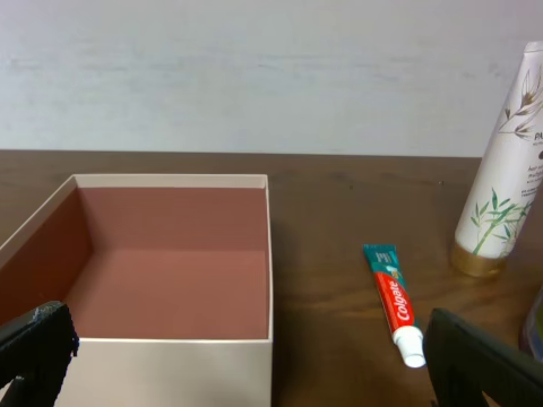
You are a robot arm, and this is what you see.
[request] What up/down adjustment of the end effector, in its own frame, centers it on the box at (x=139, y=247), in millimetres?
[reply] You'd move 137mm down.
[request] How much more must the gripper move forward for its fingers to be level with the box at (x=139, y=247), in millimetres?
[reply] Close to 266mm.
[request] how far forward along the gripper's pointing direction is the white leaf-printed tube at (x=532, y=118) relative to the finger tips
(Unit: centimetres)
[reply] Approximately 20.6cm.
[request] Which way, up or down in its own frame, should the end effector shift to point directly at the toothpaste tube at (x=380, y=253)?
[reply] Shift down.
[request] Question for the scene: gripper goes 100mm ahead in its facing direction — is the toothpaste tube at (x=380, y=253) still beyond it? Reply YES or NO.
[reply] YES
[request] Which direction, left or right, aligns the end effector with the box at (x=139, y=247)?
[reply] Left!
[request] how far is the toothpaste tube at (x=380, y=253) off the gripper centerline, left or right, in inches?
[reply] Should be 5.4in to the right.
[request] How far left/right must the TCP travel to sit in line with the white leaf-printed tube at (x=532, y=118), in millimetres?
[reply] About 217mm to the right.
